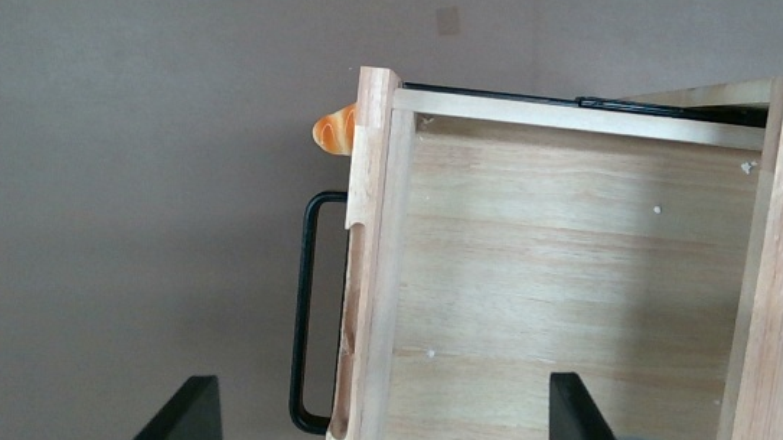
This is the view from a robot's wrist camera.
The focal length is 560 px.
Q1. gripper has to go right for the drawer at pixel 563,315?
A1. Yep.

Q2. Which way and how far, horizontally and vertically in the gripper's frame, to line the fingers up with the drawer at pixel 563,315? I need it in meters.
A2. Right by 0.120 m and down by 0.094 m.

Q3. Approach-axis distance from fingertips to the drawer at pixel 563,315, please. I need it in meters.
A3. 0.246 m.

